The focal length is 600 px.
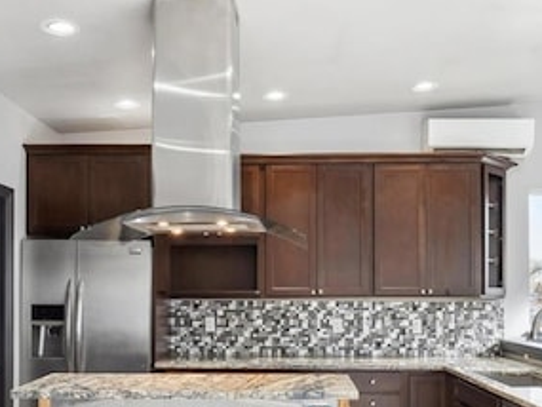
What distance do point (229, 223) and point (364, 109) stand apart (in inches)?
91.8

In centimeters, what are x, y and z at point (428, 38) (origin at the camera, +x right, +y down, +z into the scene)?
(92, -94, 364)

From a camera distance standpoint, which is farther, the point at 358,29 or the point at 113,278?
the point at 113,278

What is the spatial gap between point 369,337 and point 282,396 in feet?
8.69

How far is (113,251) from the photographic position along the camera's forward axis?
4.28m

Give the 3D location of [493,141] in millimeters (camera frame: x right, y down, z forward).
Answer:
(1783, -475, 4894)

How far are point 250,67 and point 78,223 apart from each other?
1.76m

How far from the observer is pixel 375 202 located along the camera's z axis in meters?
4.76

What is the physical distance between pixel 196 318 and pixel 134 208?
106cm

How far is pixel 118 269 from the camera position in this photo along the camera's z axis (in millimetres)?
4279

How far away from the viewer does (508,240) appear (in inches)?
200

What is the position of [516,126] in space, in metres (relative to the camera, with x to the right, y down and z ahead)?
(1.97, -0.60, 4.91)

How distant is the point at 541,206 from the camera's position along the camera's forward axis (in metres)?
5.15

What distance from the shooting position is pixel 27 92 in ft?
13.8

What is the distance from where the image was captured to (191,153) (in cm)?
305

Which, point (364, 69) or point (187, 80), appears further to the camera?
point (364, 69)

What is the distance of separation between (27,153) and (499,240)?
12.4ft

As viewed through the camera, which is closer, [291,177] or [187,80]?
[187,80]

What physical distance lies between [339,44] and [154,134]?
1.28m

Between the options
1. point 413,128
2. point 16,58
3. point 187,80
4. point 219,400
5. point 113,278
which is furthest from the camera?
point 413,128

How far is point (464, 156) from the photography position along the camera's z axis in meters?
4.79

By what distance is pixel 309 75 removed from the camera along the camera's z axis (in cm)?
415

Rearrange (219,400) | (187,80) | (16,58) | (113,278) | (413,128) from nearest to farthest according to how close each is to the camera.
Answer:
(219,400)
(187,80)
(16,58)
(113,278)
(413,128)
